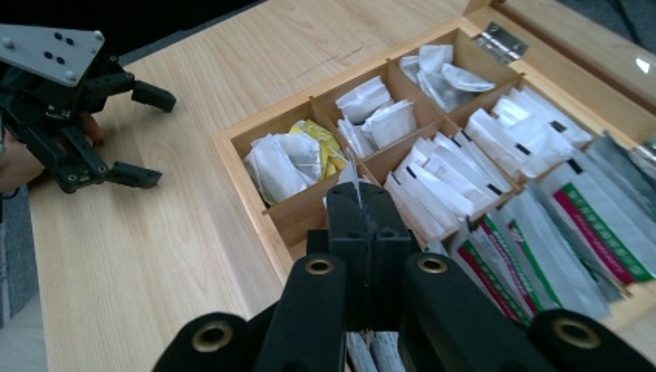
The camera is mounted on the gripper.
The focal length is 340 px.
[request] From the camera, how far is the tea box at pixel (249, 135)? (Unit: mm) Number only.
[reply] 250
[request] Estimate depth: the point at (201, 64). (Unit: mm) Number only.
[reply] 406
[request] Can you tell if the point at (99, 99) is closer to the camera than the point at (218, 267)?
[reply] nope
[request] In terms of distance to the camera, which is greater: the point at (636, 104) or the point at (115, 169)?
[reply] point at (115, 169)
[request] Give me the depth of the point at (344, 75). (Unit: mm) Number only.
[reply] 264
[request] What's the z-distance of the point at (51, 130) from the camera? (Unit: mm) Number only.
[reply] 277
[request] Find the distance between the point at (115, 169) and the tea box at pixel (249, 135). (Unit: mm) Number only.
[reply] 133
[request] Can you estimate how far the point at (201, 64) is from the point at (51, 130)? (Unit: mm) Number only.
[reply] 182
